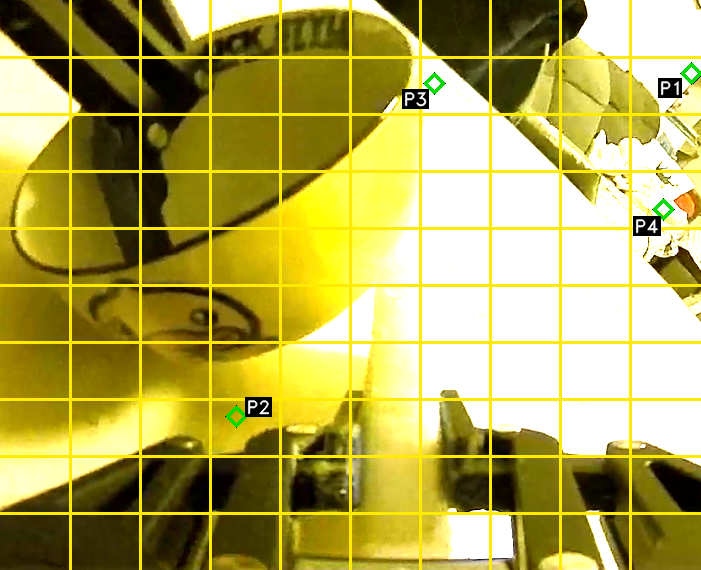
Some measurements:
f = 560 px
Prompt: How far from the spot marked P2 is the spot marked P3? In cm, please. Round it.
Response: ~40 cm

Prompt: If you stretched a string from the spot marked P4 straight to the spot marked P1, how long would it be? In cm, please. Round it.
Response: ~161 cm

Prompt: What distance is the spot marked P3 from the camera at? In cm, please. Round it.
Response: ~49 cm

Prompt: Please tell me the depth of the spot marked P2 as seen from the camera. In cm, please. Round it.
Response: ~18 cm

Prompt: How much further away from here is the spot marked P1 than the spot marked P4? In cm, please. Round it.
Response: ~82 cm

